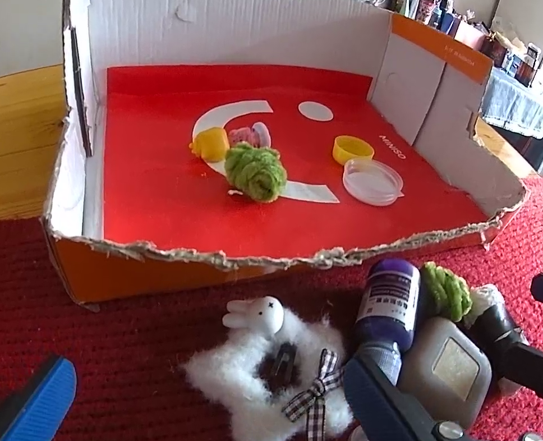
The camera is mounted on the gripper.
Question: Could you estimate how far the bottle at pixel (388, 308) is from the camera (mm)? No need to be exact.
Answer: 134

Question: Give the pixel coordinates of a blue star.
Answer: can't see any blue star

